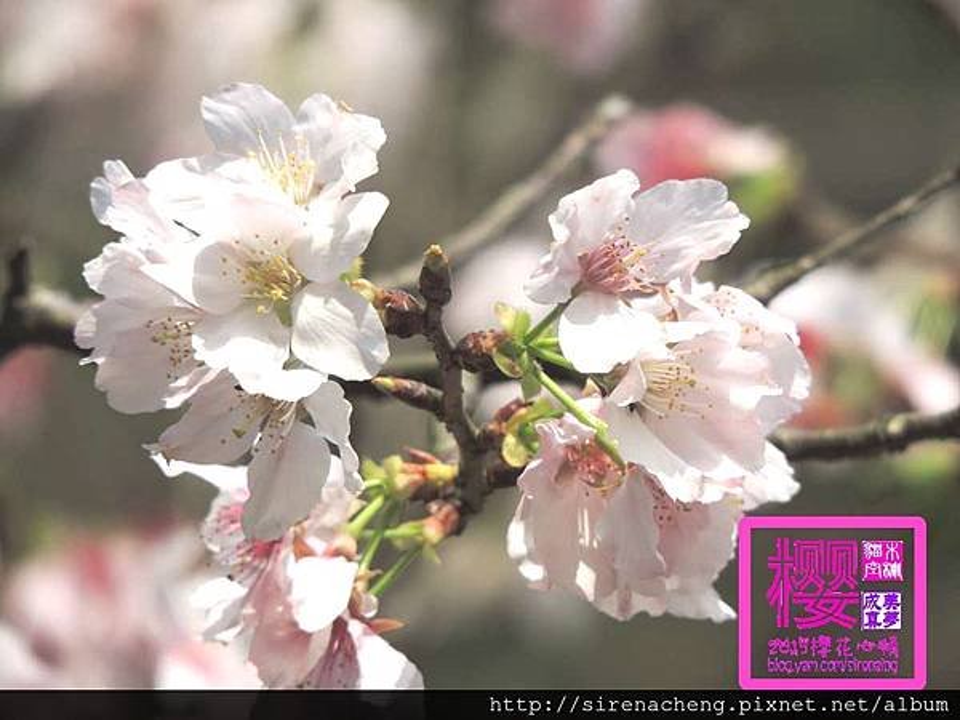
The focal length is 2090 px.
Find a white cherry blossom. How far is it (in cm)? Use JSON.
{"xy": [140, 303], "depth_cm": 30.4}
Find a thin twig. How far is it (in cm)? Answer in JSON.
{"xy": [452, 380], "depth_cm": 31.6}
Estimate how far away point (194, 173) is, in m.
0.303
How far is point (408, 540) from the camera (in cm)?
32.8
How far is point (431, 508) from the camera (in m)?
0.332
